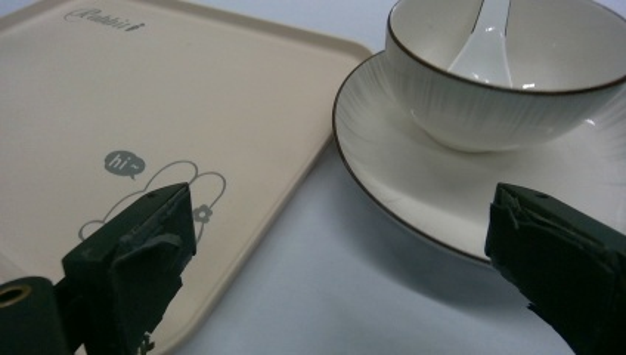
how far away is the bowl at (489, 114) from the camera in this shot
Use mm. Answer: The depth is 138 mm.
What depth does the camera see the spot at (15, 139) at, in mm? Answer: I'd estimate 229 mm.
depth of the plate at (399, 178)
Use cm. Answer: It's about 18.5 cm away.
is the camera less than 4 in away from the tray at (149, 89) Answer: No
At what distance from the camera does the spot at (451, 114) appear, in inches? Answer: Depth: 5.9 in.
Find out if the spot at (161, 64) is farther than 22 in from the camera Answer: No
